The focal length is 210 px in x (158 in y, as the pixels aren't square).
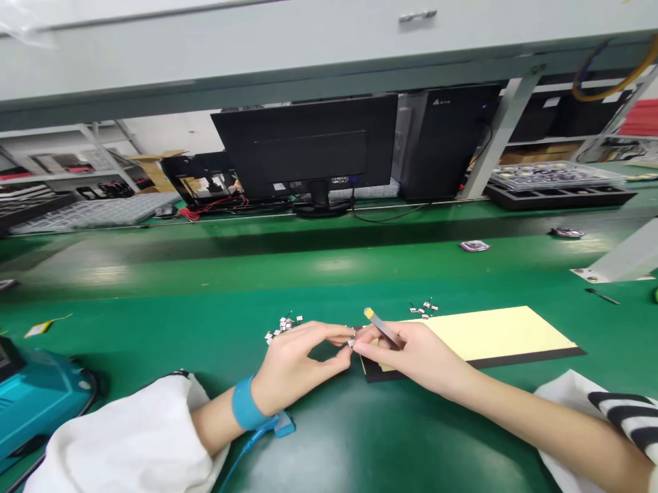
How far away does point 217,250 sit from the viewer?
1.988ft

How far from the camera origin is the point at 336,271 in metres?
0.429

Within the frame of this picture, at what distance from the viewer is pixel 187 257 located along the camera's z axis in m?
0.562

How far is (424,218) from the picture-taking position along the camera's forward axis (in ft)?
2.016

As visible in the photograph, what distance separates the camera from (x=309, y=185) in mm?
653

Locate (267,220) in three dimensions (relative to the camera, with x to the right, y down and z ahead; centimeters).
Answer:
(-19.8, -10.8, 68.4)

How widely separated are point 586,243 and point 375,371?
0.559 m

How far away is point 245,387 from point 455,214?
0.688 m

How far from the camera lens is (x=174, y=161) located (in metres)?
0.619

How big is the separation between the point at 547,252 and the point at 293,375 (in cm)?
54.6

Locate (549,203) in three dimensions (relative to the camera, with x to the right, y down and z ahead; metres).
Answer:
(0.593, -0.155, 0.583)

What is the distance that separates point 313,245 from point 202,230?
1.231ft

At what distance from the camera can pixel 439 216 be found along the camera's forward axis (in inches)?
24.63

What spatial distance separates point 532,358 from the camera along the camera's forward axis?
0.259 metres

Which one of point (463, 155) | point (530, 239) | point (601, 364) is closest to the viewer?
point (601, 364)

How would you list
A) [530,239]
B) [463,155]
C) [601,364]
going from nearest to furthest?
[601,364] < [530,239] < [463,155]

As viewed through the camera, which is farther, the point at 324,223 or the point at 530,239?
the point at 324,223

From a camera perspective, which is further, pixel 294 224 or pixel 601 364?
pixel 294 224

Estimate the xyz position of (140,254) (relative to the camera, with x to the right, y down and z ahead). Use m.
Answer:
(-0.517, 0.031, 0.573)

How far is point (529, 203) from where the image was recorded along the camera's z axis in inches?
23.21

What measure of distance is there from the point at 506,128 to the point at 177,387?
2.813 feet

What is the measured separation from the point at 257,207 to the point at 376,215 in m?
0.409

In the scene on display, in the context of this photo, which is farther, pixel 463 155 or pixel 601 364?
pixel 463 155
